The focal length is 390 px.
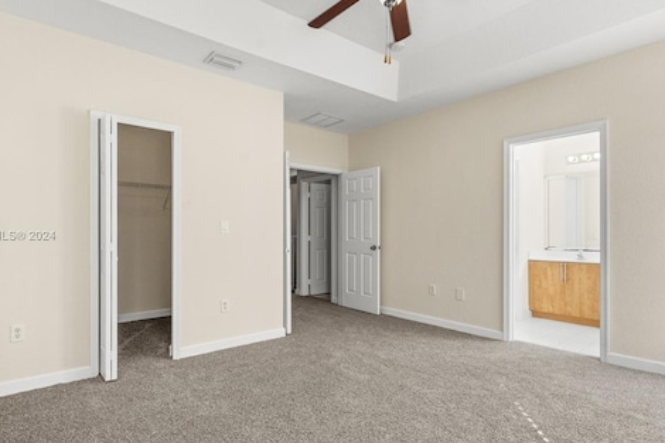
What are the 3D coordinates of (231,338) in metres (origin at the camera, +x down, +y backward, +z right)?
(1.15, -3.77, -0.99)

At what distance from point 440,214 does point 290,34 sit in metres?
2.58

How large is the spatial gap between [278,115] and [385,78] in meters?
1.24

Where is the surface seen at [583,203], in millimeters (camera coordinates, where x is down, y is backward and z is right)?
(-234, -5302, 3360)

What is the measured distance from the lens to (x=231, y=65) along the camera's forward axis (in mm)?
3551

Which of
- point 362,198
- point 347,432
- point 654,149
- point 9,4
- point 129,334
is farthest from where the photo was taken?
point 362,198

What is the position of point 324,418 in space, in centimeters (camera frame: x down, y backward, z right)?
(118, -229, -5)

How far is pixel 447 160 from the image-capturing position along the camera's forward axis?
15.3 ft

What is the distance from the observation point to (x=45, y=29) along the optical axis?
9.51 feet

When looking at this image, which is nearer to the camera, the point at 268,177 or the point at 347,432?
the point at 347,432

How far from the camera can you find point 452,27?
12.1 feet

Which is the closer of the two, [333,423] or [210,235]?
[333,423]

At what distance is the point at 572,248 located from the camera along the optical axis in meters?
5.38

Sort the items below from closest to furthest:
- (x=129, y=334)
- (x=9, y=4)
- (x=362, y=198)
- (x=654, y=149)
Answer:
(x=9, y=4) < (x=654, y=149) < (x=129, y=334) < (x=362, y=198)

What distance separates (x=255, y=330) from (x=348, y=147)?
3199mm

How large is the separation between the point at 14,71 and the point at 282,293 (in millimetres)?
2903

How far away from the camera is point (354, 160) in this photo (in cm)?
592

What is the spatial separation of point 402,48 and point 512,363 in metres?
3.15

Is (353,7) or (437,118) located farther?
(437,118)

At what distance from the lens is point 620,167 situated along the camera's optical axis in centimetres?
337

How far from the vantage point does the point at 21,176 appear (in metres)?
2.74

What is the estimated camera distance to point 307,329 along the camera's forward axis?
4469 mm

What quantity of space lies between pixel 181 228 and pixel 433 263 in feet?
9.59
